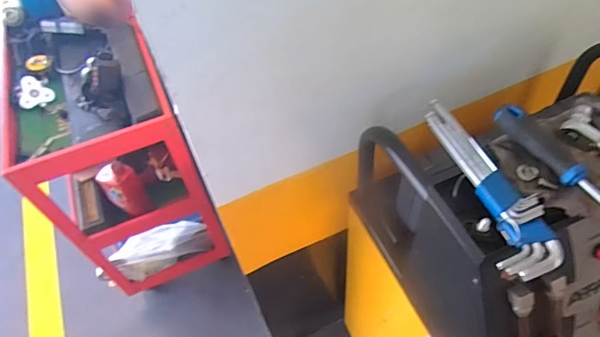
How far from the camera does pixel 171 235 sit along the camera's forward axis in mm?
1328

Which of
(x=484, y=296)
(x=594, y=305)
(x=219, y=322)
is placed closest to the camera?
(x=484, y=296)

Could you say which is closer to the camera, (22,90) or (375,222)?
(375,222)

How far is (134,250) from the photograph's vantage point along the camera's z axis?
1.28m

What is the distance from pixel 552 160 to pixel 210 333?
1218mm

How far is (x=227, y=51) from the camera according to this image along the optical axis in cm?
53.2

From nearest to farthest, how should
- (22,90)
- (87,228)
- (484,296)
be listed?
(484,296)
(22,90)
(87,228)

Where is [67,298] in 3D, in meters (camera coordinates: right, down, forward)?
(-0.791, 0.442, 1.460)

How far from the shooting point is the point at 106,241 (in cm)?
109.5

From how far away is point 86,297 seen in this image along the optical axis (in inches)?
57.66

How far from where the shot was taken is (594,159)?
0.45 meters

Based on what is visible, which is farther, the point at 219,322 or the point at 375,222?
the point at 219,322

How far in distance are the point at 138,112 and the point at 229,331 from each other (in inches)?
31.25

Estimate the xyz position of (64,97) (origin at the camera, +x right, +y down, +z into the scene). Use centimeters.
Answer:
(-55.0, -16.5, 100.3)

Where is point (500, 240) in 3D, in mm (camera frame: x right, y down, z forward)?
(193, 69, 413)

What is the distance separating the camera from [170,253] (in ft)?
4.35

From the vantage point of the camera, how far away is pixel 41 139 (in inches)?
38.01

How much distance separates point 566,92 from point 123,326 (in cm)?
143.7

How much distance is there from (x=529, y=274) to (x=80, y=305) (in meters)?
1.49

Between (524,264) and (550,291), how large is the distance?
8.6 centimetres

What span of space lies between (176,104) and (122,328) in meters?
1.24

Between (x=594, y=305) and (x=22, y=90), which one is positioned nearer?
(x=594, y=305)

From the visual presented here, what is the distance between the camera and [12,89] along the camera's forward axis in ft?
3.25
